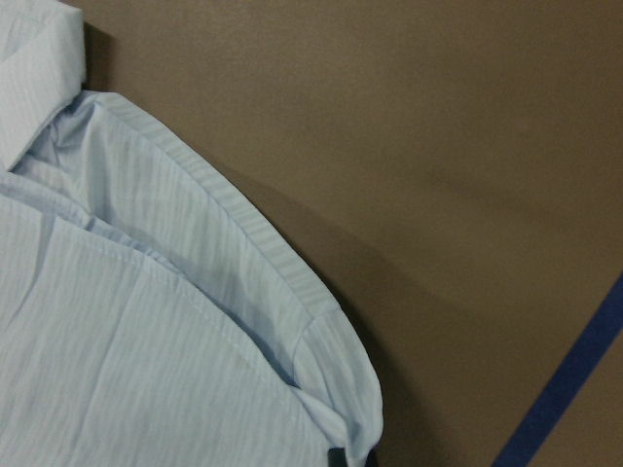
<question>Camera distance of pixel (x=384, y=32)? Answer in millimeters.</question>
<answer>Close to 185 mm.</answer>
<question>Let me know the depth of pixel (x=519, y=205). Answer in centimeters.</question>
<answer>Somewhere near 17.2 cm.</answer>
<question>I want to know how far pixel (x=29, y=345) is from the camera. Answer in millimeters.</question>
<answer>About 238 mm.</answer>
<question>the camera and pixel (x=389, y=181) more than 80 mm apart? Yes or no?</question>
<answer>Yes.</answer>
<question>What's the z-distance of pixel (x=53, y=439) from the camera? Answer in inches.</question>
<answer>Depth: 9.1 in.</answer>
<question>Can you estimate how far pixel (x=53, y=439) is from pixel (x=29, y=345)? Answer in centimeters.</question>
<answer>About 5.0 cm apart.</answer>
